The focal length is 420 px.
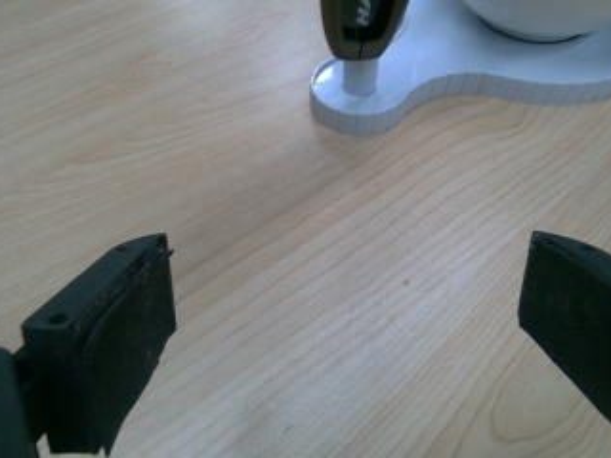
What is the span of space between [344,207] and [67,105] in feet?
0.62

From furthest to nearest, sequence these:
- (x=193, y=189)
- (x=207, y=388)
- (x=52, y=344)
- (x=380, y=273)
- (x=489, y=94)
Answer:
(x=489, y=94) → (x=193, y=189) → (x=380, y=273) → (x=207, y=388) → (x=52, y=344)

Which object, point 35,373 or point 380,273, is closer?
point 35,373

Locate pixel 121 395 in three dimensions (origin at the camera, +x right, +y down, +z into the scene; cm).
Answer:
(-3.3, 3.0, 7.4)

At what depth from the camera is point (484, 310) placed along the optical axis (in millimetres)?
180

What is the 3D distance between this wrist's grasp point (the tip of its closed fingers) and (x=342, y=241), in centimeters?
8.8

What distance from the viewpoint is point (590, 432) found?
15.2cm

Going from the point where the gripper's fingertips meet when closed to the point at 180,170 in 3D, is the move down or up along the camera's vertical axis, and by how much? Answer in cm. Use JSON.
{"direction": "up", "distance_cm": 4.0}

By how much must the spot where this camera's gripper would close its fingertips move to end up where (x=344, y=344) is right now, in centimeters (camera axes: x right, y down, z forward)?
(0.8, 4.1, 5.9)

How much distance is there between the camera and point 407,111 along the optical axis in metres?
0.25

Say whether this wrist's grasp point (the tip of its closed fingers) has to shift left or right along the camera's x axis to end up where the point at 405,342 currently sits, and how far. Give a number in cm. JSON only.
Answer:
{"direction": "right", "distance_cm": 3.3}

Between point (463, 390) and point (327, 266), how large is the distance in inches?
2.98

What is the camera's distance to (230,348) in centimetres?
17.3

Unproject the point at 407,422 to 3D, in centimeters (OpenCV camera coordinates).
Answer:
(3.9, 7.3, 15.6)

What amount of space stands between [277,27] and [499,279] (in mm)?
233

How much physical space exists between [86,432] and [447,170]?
204 millimetres

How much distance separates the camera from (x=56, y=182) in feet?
0.74

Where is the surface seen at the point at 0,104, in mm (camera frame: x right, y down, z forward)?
(-197, -81, 264)

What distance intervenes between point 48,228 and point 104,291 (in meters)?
0.17

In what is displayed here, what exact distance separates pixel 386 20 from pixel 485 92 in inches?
3.99

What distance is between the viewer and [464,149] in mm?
232

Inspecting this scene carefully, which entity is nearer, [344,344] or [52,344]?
[52,344]

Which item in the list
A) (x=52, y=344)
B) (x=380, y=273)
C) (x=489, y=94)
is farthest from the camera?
(x=489, y=94)

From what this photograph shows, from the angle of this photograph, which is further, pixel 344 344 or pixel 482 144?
pixel 482 144

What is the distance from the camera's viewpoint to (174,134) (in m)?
0.24

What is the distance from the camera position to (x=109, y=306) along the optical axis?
0.07 m

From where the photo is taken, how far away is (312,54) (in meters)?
0.28
